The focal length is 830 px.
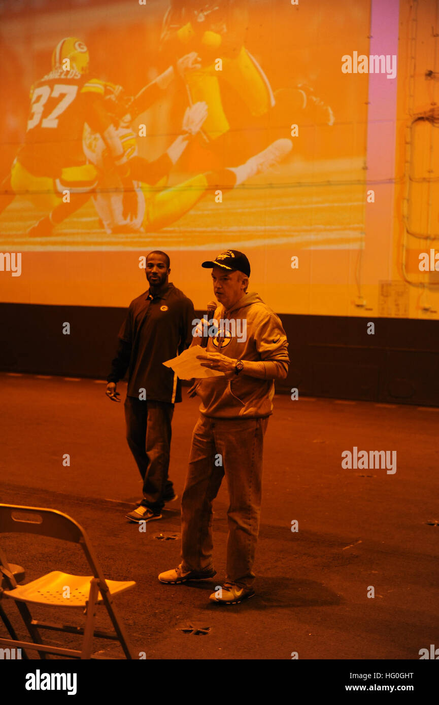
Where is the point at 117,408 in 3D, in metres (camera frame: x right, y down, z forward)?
(-1.38, 0.76, 11.32)

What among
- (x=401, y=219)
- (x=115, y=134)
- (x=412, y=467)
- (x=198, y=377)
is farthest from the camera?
(x=115, y=134)

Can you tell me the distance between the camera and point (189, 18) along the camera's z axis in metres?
13.4

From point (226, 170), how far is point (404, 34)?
3.31 m

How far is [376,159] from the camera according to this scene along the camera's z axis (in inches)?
474

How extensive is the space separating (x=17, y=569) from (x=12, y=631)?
0.25 m

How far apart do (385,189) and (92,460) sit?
20.6 ft

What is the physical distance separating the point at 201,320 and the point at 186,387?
8.98m

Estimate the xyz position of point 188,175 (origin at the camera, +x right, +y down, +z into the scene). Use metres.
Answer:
(-0.51, -2.89, 13.56)

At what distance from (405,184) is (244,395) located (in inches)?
320

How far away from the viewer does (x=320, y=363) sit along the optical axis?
1248 centimetres

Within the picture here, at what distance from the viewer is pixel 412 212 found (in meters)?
11.8

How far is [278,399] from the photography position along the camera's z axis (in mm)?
12398

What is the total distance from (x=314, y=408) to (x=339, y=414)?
1.94 ft

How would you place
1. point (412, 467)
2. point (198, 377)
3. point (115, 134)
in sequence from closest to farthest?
point (198, 377) < point (412, 467) < point (115, 134)

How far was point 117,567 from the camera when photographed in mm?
5035

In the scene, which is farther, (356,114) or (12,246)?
(12,246)

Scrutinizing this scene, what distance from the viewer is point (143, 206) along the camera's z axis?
1394cm

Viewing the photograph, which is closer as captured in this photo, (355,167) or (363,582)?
(363,582)

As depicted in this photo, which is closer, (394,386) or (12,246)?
(394,386)

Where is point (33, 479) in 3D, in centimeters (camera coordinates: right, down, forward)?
(-164, 112, 732)

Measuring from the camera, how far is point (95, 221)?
14.4m

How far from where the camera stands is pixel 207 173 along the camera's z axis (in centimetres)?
1338
